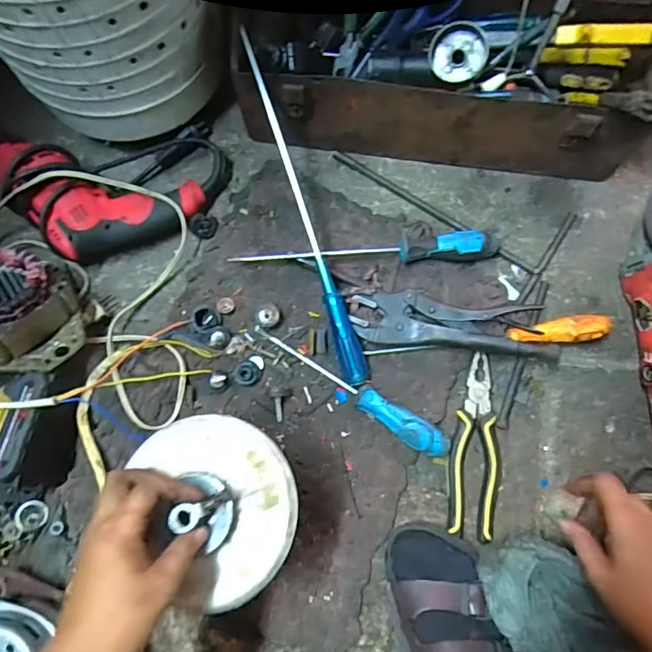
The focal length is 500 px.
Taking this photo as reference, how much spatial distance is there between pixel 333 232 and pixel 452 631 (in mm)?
439

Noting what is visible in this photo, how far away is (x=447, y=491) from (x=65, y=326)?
1.497 ft

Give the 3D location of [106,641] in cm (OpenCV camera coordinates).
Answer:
(-13.2, 18.9, 30.1)

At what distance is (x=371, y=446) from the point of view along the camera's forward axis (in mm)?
555

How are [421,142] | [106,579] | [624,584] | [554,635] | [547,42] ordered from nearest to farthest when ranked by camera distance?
[106,579] → [624,584] → [554,635] → [547,42] → [421,142]

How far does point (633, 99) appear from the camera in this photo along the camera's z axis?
49.3cm

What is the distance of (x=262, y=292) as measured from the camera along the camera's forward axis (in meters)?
0.590

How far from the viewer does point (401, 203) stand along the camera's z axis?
0.629 metres

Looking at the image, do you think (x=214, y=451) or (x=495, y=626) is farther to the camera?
(x=495, y=626)

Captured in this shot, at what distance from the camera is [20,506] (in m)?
0.533

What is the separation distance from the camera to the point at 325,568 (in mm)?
529

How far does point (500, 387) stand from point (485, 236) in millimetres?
174

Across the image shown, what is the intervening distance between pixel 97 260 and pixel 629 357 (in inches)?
25.26

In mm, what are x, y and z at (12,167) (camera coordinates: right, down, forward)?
(-365, -184, 583)

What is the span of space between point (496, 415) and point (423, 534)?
150 millimetres

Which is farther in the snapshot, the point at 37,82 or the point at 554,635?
the point at 37,82

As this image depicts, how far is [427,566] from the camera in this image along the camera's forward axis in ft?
1.661

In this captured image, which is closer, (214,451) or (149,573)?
(149,573)

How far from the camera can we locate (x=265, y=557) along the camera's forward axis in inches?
15.83

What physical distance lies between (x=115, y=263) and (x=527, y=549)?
1.830ft

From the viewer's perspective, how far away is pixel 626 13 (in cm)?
58.0

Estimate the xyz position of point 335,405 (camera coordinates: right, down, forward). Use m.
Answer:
(0.011, 0.090, 0.566)

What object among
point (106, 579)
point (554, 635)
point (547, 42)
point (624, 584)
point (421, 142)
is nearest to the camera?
point (106, 579)
